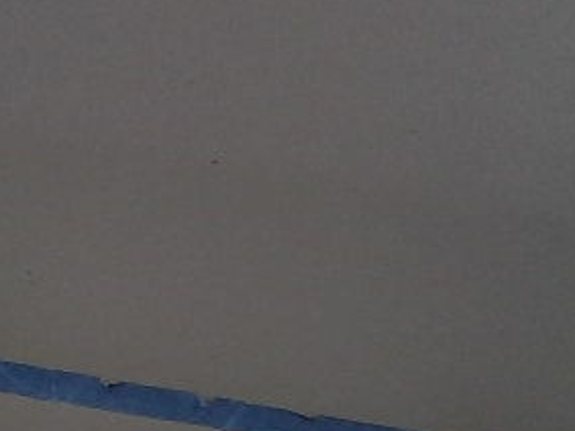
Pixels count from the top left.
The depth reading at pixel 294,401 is 30.1 centimetres.
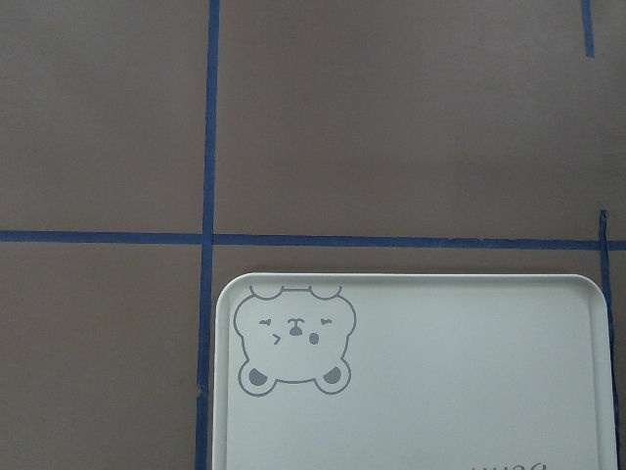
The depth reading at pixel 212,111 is 43.7 centimetres.
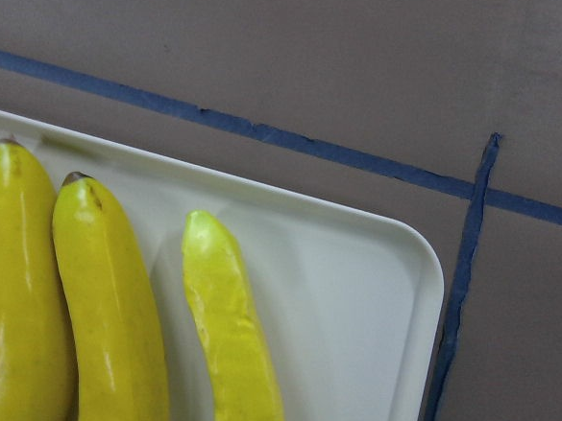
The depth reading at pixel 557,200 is 25.0 centimetres.
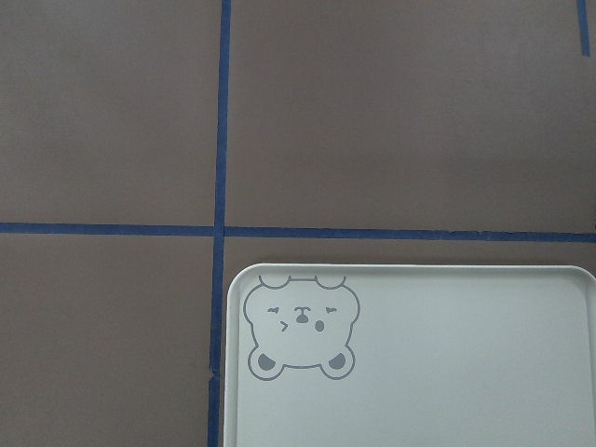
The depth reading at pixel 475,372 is 42.7 centimetres.
